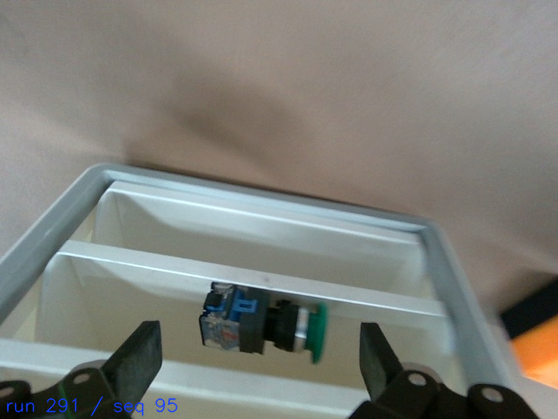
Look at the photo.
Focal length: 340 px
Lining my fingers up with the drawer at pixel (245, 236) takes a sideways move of 0.8 inches left.
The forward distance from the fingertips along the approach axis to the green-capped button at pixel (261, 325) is 1.5 inches.
